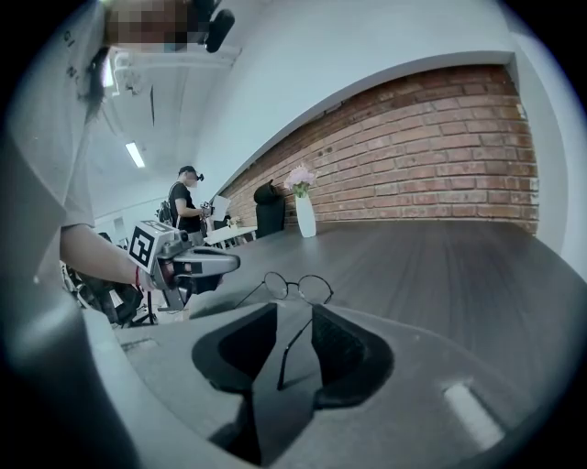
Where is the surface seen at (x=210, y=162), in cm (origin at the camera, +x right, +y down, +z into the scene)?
(-145.0, -121.2, 201.4)

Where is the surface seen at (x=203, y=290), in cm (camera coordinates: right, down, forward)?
(-18.3, 11.6, 23.5)

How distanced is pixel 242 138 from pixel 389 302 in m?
1.577

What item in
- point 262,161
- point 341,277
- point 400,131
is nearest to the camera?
point 341,277

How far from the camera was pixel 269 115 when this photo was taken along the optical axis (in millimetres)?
838

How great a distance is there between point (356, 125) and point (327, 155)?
24.1 centimetres

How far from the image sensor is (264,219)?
1.228 metres

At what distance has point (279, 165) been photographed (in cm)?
111.4

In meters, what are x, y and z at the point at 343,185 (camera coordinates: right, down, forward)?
(0.292, -0.285, 0.780)

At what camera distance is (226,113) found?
1261mm

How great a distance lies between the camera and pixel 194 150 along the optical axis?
2.786m

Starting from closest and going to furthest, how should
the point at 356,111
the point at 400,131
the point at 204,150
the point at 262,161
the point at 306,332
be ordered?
the point at 306,332 → the point at 400,131 → the point at 356,111 → the point at 262,161 → the point at 204,150

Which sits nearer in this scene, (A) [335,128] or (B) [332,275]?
(B) [332,275]

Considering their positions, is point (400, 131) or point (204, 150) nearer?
point (400, 131)

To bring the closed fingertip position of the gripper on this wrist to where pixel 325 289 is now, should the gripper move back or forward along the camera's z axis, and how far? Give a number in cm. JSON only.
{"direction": "forward", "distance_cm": 14.0}

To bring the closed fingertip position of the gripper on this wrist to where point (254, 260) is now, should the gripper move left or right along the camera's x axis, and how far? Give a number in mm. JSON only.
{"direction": "left", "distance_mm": 138}

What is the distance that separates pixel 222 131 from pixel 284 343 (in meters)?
2.146

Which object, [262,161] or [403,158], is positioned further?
[262,161]

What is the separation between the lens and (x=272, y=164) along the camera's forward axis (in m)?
1.163

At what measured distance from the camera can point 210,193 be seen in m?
2.436

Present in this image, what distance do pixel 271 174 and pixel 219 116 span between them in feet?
4.267

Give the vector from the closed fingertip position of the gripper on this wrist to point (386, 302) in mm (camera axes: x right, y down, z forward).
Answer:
(147, 54, 68)

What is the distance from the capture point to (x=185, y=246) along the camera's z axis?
222 mm

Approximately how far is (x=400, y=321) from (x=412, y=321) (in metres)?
0.016

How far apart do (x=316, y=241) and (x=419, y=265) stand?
36.5cm

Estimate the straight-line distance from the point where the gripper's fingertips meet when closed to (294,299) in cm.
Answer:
14.9

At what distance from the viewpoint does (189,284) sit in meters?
0.211
